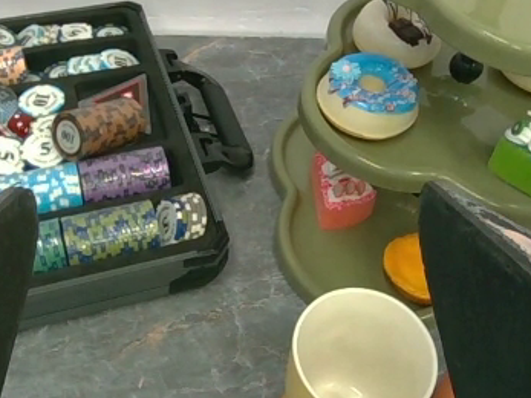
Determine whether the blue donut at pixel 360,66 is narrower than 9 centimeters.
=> Yep
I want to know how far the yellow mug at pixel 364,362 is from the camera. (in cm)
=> Roughly 41.4 centimeters from the viewpoint.
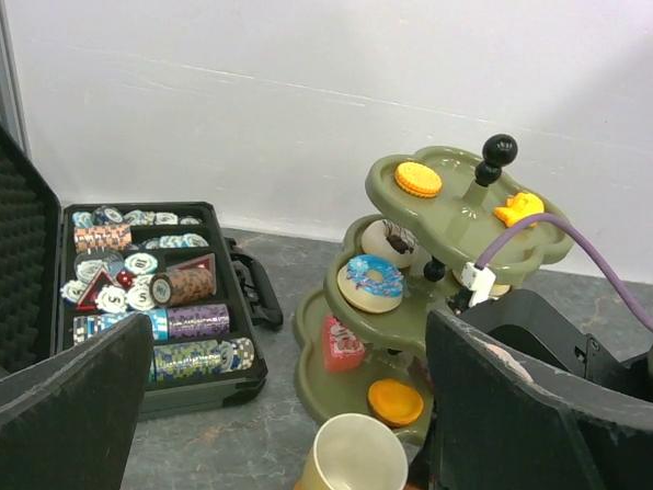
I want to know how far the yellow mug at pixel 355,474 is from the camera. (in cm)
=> Roughly 44.2 centimeters from the viewpoint.
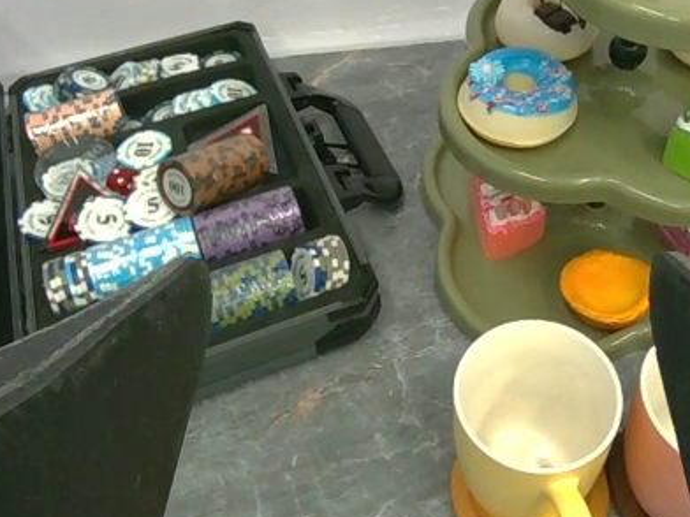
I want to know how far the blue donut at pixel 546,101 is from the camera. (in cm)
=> Roughly 43.1 centimeters from the viewpoint.
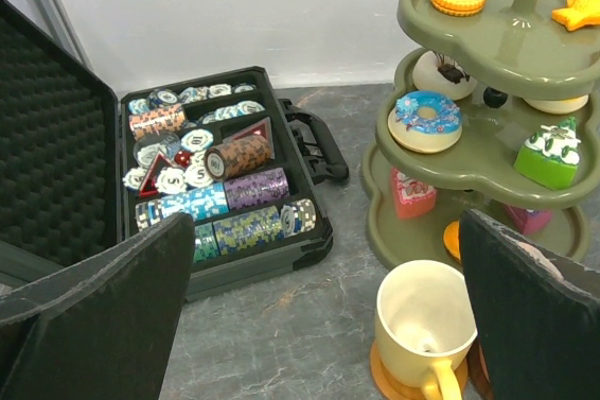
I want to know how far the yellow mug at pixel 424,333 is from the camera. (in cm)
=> Roughly 42.2 centimeters from the viewpoint.
